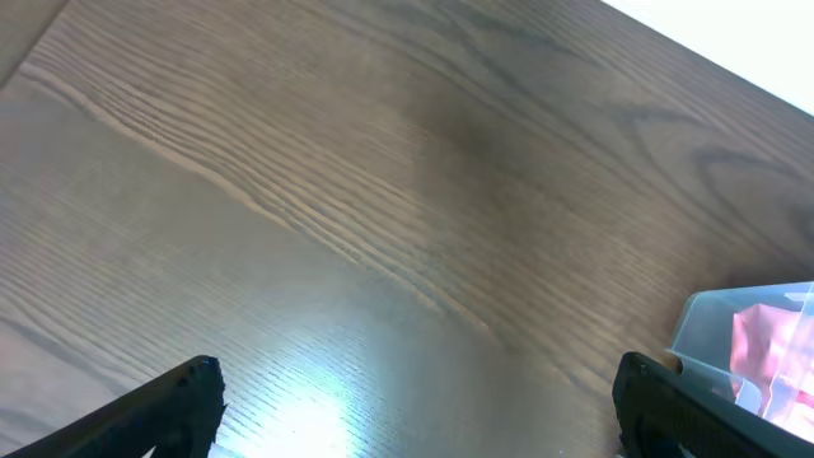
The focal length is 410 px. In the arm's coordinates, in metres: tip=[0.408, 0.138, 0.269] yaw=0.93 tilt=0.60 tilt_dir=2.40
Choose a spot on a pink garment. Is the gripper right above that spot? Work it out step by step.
Pink garment: at (772, 331)
Where the gripper would land: (385, 310)
Gap right in the picture ~ 0.302 m
Gap up in the picture ~ -0.010 m
Picture right, in the arm's axes = (cos(yaw), sin(yaw)) = (cos(0.93), sin(0.93)) = (0.598, 0.802)
Picture up, in the arm's axes = (-sin(yaw), cos(yaw)) = (-0.802, 0.598)
Move = gap right * picture right + gap up * picture up = 0.302 * (0.598, 0.802) + (-0.010) * (-0.802, 0.598) = (0.189, 0.236) m
New position = tip + move = (0.408, 0.138) + (0.189, 0.236) = (0.597, 0.374) m
Distance to move = sqrt(0.189**2 + 0.236**2) = 0.302 m
Lined up (within 0.02 m)? 0.302 >= 0.02, so no
